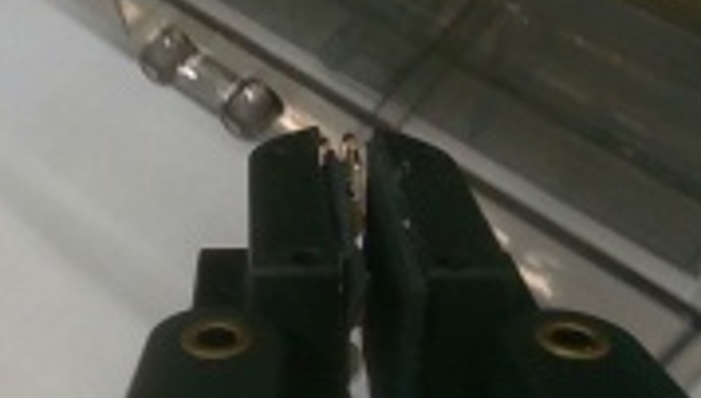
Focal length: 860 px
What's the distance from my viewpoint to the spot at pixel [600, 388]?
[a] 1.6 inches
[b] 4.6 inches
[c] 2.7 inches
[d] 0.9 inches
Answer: c
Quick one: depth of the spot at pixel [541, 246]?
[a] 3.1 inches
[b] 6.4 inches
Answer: b
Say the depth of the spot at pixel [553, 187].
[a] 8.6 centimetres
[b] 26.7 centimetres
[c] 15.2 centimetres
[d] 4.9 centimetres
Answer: b
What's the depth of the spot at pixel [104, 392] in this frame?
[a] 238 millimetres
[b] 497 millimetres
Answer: a
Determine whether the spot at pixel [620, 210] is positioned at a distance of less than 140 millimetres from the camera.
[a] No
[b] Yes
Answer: a
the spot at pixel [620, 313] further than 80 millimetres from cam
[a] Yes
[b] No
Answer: a
